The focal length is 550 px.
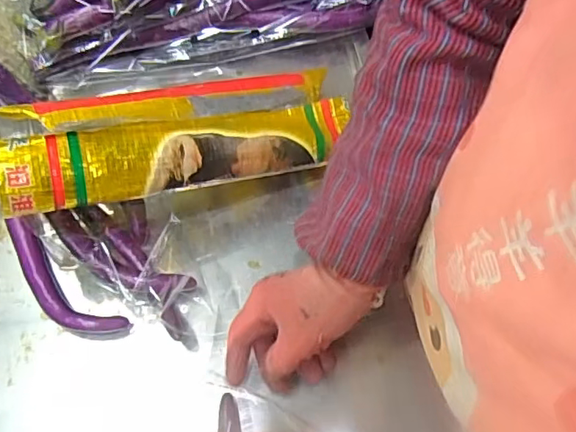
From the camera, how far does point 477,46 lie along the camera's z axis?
13.44 inches

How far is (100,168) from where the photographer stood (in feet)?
1.44

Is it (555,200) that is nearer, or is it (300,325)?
(555,200)

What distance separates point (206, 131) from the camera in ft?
1.59

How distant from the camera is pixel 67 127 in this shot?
1.436 ft

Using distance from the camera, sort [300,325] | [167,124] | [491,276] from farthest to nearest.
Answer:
[167,124] → [300,325] → [491,276]

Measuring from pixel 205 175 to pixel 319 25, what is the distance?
243 mm

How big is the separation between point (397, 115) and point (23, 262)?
0.37 metres

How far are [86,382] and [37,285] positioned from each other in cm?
10.2

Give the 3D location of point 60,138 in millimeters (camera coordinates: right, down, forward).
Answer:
(-183, -63, 440)

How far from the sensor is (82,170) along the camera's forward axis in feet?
1.43

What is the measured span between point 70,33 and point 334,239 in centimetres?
40.2

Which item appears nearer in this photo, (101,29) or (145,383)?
(145,383)

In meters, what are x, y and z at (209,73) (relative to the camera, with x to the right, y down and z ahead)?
(-0.092, -0.166, 0.641)

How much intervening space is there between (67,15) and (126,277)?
0.30 metres

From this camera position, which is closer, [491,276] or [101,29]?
[491,276]

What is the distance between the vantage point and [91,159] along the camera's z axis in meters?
0.44

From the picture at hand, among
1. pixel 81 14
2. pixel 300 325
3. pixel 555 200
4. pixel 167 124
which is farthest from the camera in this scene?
pixel 81 14

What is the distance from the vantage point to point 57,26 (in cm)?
58.8

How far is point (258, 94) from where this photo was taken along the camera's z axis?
0.53 m

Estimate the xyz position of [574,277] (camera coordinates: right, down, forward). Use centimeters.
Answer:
(9.5, 2.0, 18.8)

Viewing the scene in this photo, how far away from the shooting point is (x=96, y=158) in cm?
44.1

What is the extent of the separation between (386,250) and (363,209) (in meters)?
0.03
